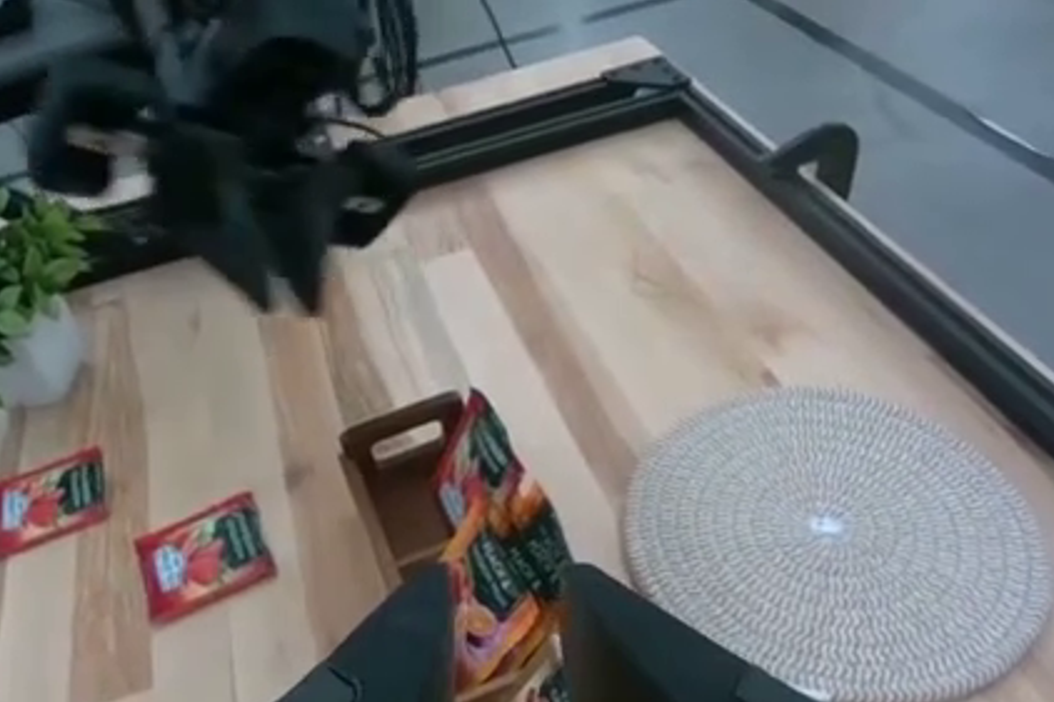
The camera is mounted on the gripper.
Question: Sweeping your eyes left to right across the picture, which one do you see second, the red strawberry tea sachet located at [203, 558] or the black frame rail located at [640, 96]?
Answer: the black frame rail

Question: A rope from the camera is just long enough to reach the red strawberry tea sachet located at [203, 558]. Would it reach the black frame rail located at [640, 96] too?
Answer: no

Question: On the horizontal interval spanning the centers of the red strawberry tea sachet located at [203, 558] and the black frame rail located at [640, 96], which end, left or right, is the black frame rail located at [640, 96] at?
Answer: right

Question: When handing tools across in bottom-to-top image order, which of the black frame rail located at [640, 96] or the red strawberry tea sachet located at [203, 558] passes over first?
Answer: the red strawberry tea sachet

Question: If you crop this photo from the bottom edge upward, is the black frame rail located at [640, 96] the last of the two to be cut away, compared with the red strawberry tea sachet located at [203, 558]?
Answer: yes

